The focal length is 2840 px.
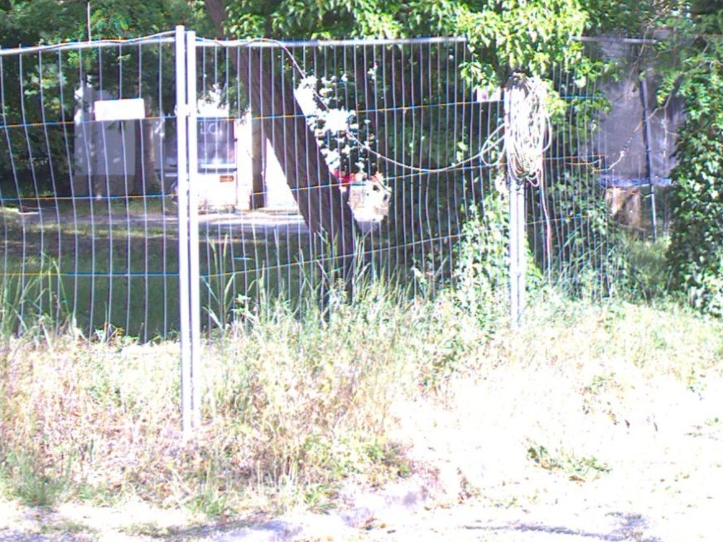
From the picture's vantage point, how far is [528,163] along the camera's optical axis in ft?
52.0

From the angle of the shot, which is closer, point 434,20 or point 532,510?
point 532,510

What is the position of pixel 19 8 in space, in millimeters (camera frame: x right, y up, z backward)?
(-3794, 2887, -31359)

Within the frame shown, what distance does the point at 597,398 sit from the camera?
14613 millimetres

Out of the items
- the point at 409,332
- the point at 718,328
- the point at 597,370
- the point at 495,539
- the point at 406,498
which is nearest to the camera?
the point at 495,539

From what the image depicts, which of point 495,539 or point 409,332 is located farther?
point 409,332

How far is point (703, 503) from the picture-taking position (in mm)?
12424

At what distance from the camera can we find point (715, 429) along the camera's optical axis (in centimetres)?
1534

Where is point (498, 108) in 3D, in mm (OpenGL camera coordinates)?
(763, 903, -15842)

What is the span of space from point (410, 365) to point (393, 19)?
2762mm

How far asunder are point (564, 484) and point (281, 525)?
2211mm

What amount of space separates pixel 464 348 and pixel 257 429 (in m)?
1.92

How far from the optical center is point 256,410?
12.9m

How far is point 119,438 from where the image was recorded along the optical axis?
12770mm

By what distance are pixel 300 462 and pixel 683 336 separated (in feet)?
16.5

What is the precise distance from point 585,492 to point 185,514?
92.7 inches

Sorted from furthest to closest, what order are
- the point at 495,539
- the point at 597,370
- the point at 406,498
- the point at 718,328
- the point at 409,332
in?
the point at 718,328, the point at 597,370, the point at 409,332, the point at 406,498, the point at 495,539

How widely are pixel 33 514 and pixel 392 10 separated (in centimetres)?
428

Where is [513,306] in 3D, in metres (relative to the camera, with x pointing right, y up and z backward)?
(0.91, -0.21, -16.96)

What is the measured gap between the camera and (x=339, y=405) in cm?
1258

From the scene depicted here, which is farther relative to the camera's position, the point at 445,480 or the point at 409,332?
the point at 409,332

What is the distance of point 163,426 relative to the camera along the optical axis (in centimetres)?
1285

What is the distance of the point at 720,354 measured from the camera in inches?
646
